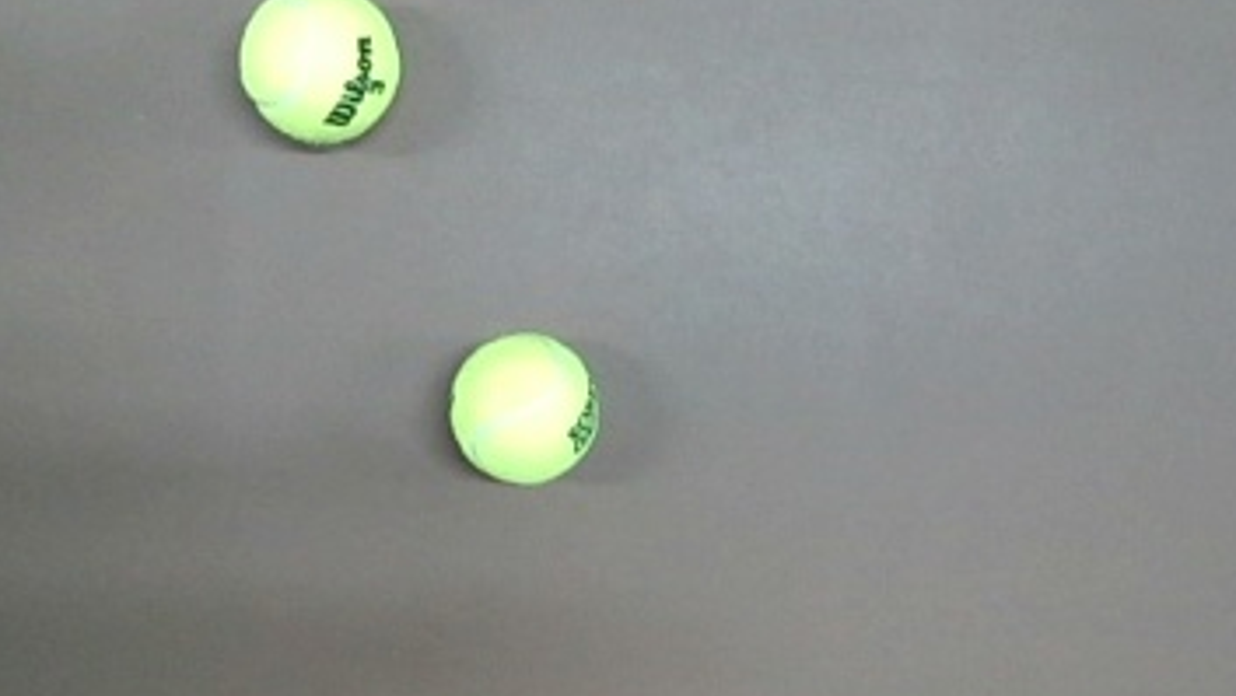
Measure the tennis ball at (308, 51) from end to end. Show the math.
Actual size ≈ 6.7 cm
Endpoints: (261, 4), (378, 120)
Size in the image = √((378 - 261)² + (120 - 4)²) = 165 px
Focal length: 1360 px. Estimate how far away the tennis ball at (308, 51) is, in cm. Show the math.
Distance = focal length · actual size / size in the image = 1360 · 6.7 / 165 = 55.2 cm
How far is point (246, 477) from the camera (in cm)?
64.0
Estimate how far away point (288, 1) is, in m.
0.570
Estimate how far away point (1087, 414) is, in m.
0.688
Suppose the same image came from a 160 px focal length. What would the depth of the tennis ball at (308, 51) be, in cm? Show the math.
Distance = focal length · actual size / size in the image = 160 · 6.7 / 165 = 6.5 cm
